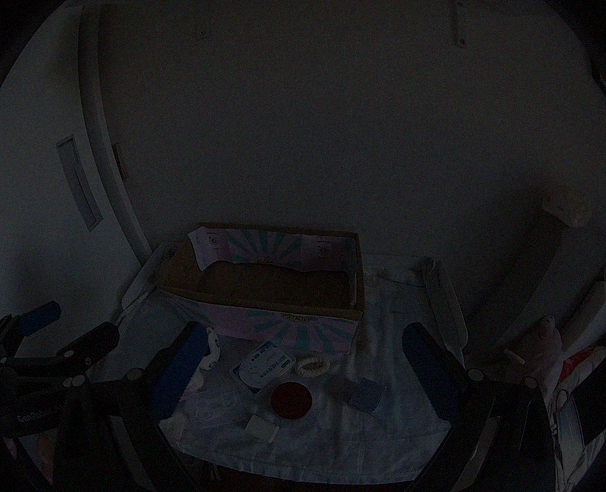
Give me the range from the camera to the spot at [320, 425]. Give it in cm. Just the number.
26.9
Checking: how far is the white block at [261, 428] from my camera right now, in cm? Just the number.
26.3
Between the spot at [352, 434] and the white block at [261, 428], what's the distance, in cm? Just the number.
12.9
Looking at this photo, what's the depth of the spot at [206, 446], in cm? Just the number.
23.5
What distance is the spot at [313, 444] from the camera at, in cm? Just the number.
24.7
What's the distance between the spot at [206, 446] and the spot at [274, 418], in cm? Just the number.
11.6
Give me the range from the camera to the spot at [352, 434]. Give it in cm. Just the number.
25.2
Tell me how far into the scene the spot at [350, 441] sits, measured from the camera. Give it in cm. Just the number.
24.4
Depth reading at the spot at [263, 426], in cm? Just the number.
26.6
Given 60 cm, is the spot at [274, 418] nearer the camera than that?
Yes.
